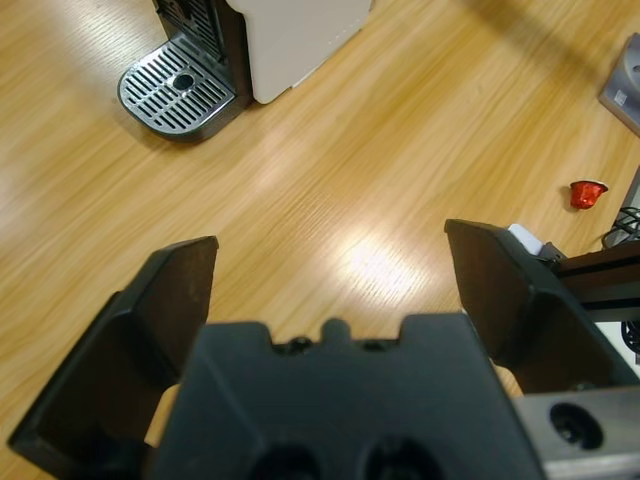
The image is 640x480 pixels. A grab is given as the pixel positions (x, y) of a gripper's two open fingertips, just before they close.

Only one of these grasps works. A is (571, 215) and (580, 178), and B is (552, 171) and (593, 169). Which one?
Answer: A

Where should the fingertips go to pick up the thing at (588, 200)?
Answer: [[566, 176], [588, 218]]

